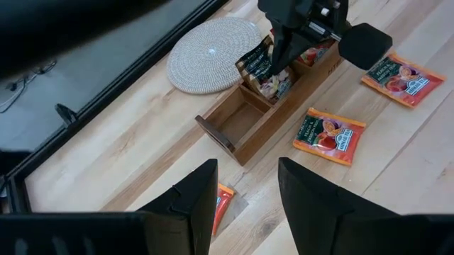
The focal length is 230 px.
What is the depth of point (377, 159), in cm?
27.9
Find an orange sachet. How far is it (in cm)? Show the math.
Pixel: (330, 132)
Edge pixels: (302, 125), (356, 144)
Size in pixels = √((356 − 302)² + (144 − 125)²) = 57 px
Physical size ≈ 7.2 cm
Depth = focal length × physical size ÷ size in pixels = 230 × 7.2 ÷ 57 = 29.1 cm
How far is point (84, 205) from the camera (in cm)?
37.8
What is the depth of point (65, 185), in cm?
41.0
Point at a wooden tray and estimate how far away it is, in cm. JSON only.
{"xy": [242, 120], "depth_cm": 35.5}
